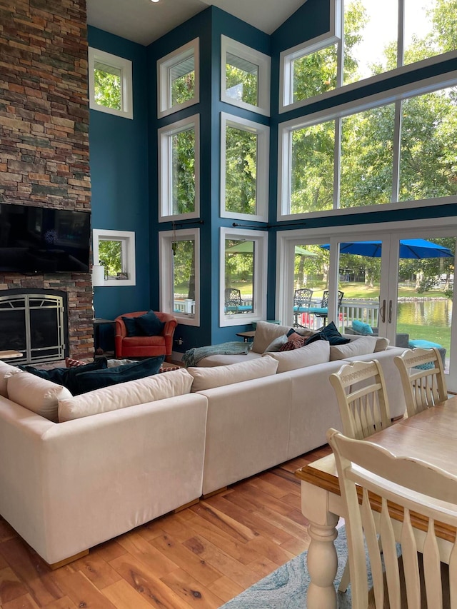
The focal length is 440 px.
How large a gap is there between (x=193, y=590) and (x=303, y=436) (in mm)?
1534

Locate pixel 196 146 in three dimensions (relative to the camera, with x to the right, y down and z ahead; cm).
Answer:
(-49, -241, 675)

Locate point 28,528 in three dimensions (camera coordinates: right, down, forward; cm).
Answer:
(-96, 108, 213)

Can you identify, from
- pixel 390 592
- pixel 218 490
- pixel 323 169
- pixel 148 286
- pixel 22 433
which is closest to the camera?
pixel 390 592

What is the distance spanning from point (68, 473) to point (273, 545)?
1.11 metres

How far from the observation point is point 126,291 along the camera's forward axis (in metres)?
7.55

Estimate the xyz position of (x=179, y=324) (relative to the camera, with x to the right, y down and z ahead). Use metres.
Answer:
(-0.81, 0.33, 7.29)

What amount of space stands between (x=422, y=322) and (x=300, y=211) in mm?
2562

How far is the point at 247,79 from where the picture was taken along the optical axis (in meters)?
6.96

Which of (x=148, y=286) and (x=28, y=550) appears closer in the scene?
(x=28, y=550)

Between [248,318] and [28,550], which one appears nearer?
[28,550]

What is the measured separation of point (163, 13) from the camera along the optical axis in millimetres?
6566

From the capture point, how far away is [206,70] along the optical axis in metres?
6.44

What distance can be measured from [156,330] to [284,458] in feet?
13.5

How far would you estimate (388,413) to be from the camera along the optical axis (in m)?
2.19

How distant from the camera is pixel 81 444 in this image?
6.82ft

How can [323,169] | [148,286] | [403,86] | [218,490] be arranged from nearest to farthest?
[218,490], [403,86], [323,169], [148,286]

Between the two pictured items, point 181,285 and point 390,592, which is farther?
point 181,285

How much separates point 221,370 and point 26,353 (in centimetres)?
413

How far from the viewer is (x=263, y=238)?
729 cm

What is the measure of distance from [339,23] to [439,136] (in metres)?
2.32

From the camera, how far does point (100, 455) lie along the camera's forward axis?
2148mm

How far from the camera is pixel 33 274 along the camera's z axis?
19.7 ft
